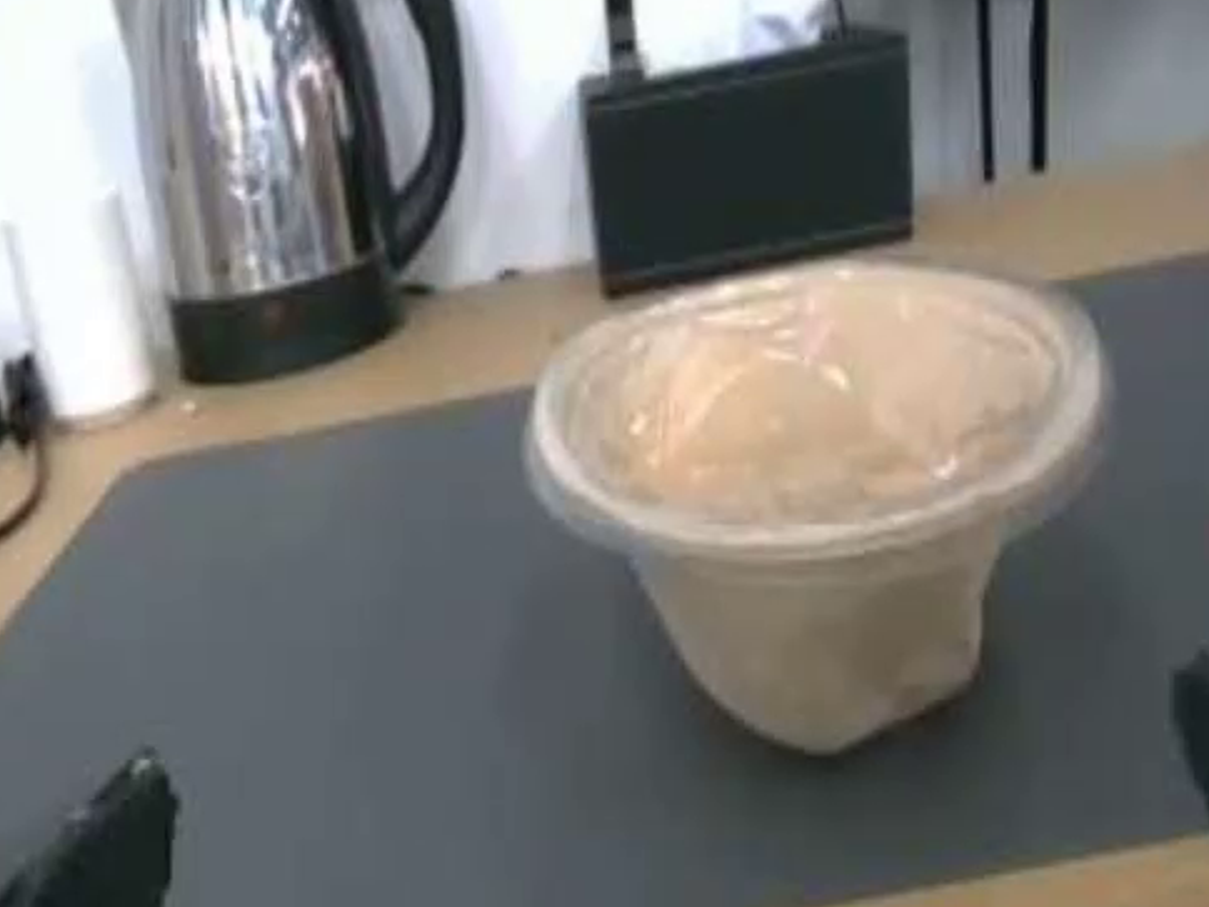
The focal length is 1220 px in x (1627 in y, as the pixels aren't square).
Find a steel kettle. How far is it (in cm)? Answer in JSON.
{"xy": [286, 216], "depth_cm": 71.3}
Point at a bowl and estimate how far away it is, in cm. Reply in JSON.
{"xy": [810, 448], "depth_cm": 38.9}
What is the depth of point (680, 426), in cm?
38.7
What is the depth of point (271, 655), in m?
0.401
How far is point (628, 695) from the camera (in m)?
0.338
